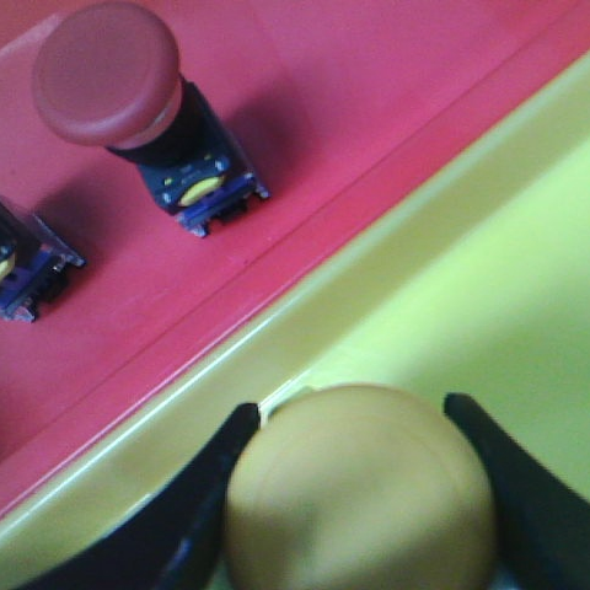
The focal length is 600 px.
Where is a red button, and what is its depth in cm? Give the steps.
Pixel: (107, 68)
Endpoints: (58, 26), (153, 121)
Apparent size = √((153 − 58)² + (121 − 26)²) = 134 px
Actual size ≈ 3.5 cm
Distance = focal length × actual size ÷ apparent size = 600 × 3.5 ÷ 134 = 15.7 cm
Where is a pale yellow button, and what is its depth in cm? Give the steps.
Pixel: (360, 492)
Endpoints: (229, 487), (488, 487)
Apparent size = 488 − 229 = 259 px
Actual size ≈ 3.6 cm
Distance = focal length × actual size ÷ apparent size = 600 × 3.6 ÷ 259 = 8.3 cm
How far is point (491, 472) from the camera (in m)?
0.087
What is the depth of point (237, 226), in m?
0.221
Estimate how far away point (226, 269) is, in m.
0.219
